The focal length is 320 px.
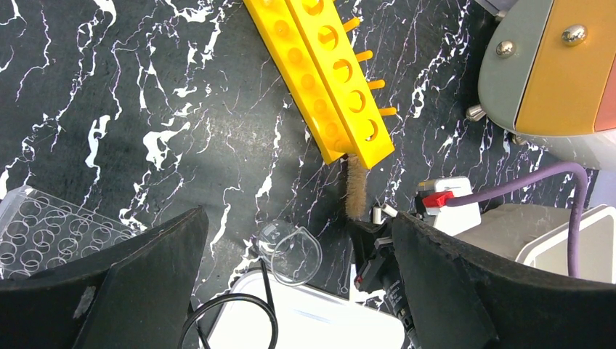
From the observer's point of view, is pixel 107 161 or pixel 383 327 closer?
pixel 107 161

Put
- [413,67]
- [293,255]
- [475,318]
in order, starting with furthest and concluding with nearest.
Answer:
[413,67] > [293,255] > [475,318]

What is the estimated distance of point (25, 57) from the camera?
26.8 cm

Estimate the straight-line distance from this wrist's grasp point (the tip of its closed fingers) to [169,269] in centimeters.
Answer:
6.1

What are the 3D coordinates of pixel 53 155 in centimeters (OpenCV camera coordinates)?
(-22.9, -2.0, 28.6)

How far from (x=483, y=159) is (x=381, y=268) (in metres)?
0.328

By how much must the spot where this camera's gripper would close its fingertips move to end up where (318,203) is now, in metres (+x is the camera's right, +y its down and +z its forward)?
(0.023, 0.015, 0.256)

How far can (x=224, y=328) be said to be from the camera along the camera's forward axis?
36.7 centimetres

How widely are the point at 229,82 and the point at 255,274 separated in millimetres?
222

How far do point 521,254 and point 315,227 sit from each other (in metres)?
0.246

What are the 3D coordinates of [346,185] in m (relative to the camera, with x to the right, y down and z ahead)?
(0.058, 0.011, 0.419)

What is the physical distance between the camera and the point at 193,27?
31.8 centimetres

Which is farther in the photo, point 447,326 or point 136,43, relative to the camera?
point 136,43

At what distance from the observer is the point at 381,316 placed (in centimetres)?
46.1

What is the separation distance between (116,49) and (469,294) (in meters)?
0.341

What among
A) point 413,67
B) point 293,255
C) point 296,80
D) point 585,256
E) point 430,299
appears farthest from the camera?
point 585,256

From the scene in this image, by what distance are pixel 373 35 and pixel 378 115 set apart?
0.499 feet

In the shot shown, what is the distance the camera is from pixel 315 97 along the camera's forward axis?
1.206 feet

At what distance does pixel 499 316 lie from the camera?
69mm

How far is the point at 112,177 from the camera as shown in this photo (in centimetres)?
30.7

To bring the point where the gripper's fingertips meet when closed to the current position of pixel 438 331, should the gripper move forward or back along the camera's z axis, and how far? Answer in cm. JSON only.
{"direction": "back", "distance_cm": 5.0}

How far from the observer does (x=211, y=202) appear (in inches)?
13.77

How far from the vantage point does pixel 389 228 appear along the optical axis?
31.0 centimetres

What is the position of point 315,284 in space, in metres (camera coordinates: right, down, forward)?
(0.018, 0.143, 0.419)

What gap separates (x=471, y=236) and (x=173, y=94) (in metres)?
0.436

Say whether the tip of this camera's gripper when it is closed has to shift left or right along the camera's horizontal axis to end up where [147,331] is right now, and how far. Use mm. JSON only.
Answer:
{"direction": "left", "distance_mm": 45}

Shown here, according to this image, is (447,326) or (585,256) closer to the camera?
(447,326)
